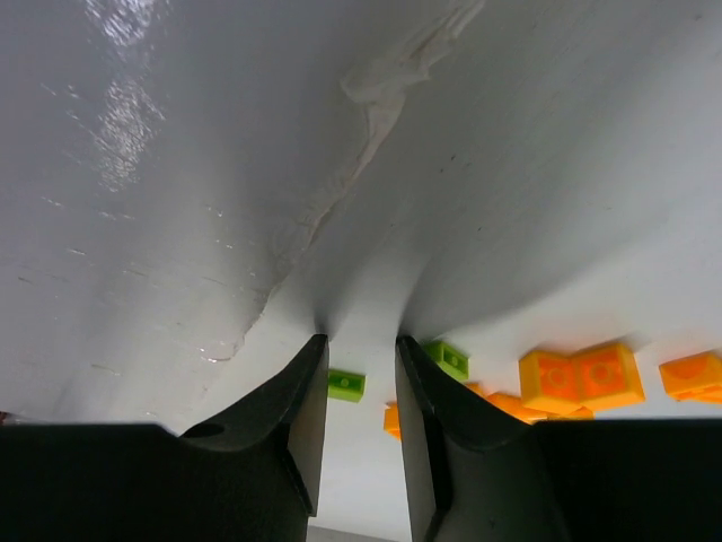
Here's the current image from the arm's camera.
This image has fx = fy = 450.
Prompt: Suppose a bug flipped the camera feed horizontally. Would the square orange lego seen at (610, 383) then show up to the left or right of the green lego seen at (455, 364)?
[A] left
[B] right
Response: A

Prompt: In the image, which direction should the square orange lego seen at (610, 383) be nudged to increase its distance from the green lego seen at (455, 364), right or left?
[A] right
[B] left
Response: A

